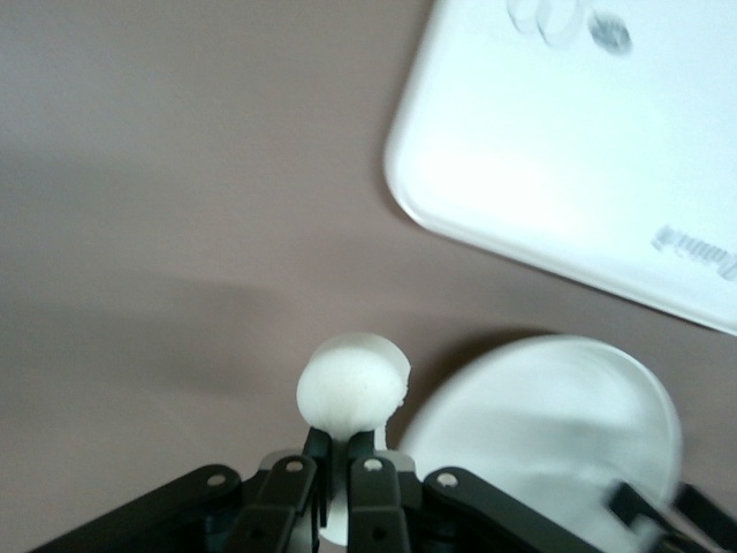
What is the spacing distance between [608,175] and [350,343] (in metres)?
0.22

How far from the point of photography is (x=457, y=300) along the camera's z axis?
0.894 feet

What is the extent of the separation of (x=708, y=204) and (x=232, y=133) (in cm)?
30.1

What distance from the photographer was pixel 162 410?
0.25m

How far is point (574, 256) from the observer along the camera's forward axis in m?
0.28

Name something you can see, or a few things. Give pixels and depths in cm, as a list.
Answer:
- small pale cream half-round bun (354, 386): 13.4 cm

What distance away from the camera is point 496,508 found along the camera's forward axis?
0.10m

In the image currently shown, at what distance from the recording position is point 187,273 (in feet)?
0.79

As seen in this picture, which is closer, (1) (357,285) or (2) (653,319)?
(1) (357,285)

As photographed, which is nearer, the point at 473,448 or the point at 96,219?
the point at 96,219

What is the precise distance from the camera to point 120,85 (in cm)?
21.6

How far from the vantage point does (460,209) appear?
0.845 ft

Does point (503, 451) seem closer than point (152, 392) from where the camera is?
No

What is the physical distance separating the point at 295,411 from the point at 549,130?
0.735ft

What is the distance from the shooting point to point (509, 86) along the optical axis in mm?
249

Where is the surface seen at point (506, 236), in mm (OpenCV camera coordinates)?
(80, -27, 267)

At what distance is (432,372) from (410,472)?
0.512ft

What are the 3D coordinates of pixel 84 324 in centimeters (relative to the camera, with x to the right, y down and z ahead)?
(-15.3, 2.3, 23.6)
